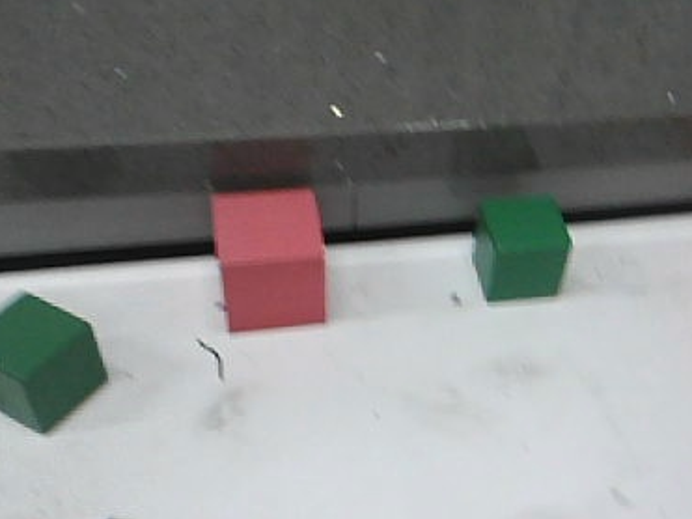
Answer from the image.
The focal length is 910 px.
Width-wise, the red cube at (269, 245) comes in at 5.6 cm.
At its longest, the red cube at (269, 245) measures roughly 7.8 cm.
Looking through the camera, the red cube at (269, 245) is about 51.0 cm away.
